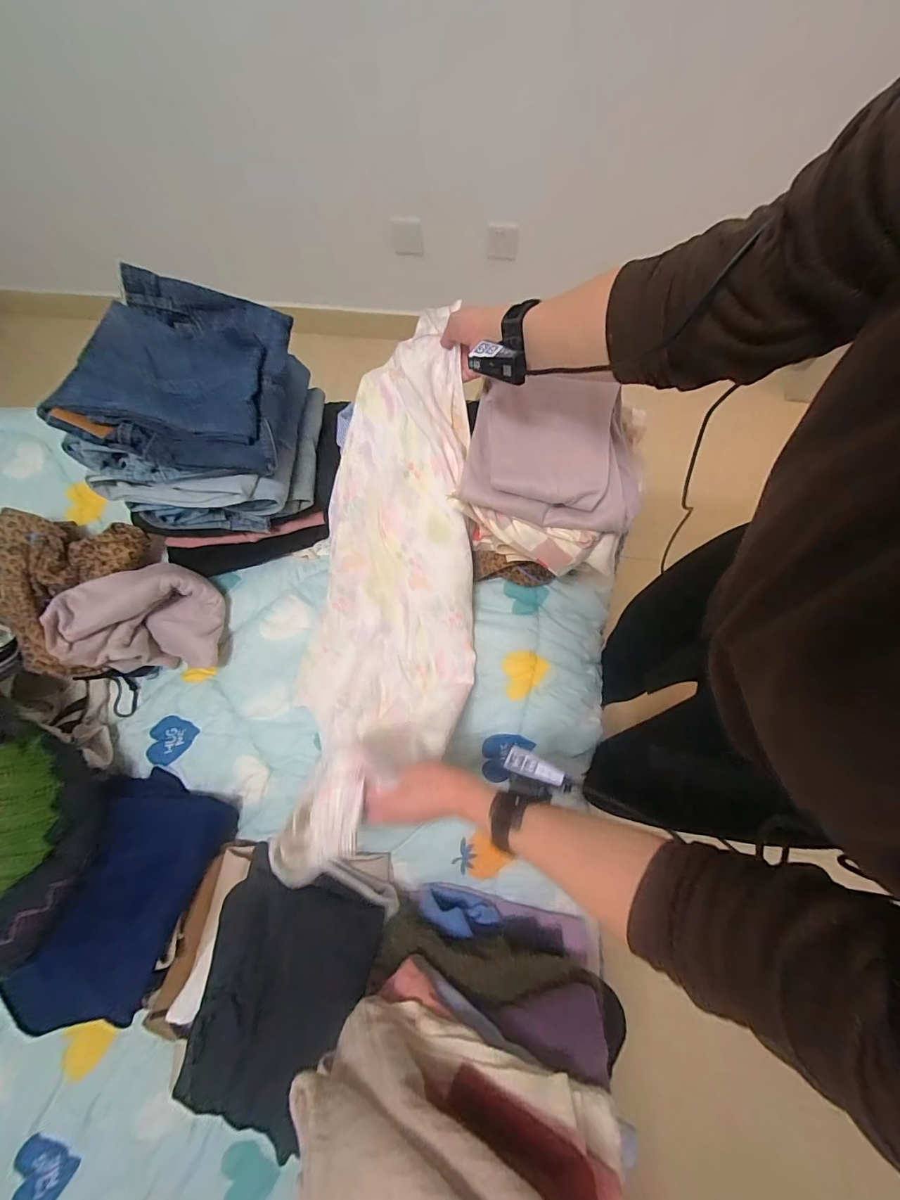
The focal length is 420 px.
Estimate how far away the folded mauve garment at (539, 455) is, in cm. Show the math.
Endpoints: (460, 482), (640, 482)
True span ≈ 25.0 cm
Apparent span = 640 - 460 = 180 px
Depth = focal length × true span / apparent span = 420 × 25.0 / 180 = 58.3 cm
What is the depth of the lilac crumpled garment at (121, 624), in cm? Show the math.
Endpoints: (39, 621), (226, 613)
True span ≈ 31.0 cm
Apparent span = √((226 - 39)² + (621 - 613)²) = 187 px
Depth = focal length × true span / apparent span = 420 × 31.0 / 187 = 69.6 cm
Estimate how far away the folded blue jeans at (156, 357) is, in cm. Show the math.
Endpoints: (70, 371), (295, 439)
True span ≈ 33.5 cm
Apparent span = √((295 - 70)² + (439 - 371)²) = 235 px
Depth = focal length × true span / apparent span = 420 × 33.5 / 235 = 59.9 cm
